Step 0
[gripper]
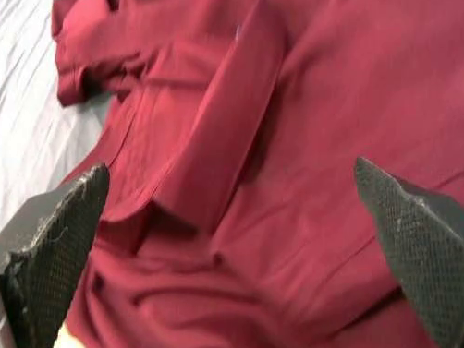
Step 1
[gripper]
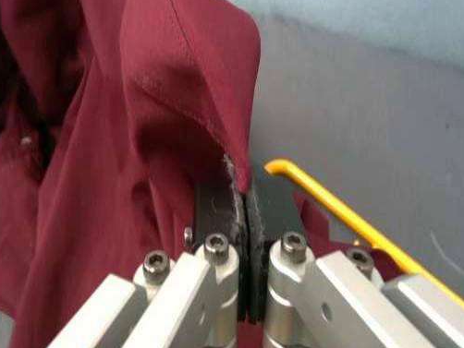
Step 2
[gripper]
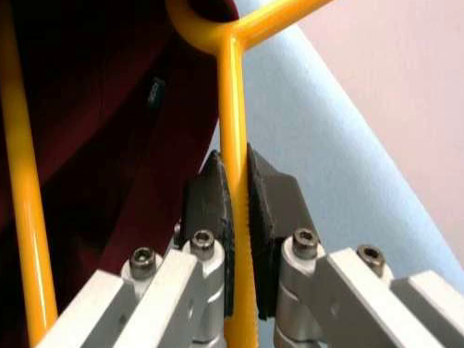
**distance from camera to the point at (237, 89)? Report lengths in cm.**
13.5 cm

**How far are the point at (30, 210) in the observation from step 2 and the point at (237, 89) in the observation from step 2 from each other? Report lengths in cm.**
9.8 cm

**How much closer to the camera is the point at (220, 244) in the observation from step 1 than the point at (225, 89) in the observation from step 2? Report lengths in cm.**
4.2 cm

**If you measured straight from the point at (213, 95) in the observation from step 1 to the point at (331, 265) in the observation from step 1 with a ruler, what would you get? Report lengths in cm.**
6.4 cm

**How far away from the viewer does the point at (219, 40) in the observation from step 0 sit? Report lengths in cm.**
28.8 cm

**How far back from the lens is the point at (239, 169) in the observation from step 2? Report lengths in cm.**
12.7 cm

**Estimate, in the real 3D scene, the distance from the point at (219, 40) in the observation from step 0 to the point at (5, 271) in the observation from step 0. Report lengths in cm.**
25.5 cm

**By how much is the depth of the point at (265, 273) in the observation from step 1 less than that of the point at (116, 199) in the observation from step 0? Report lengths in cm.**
19.1 cm

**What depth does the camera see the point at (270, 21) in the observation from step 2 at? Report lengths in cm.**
14.0 cm

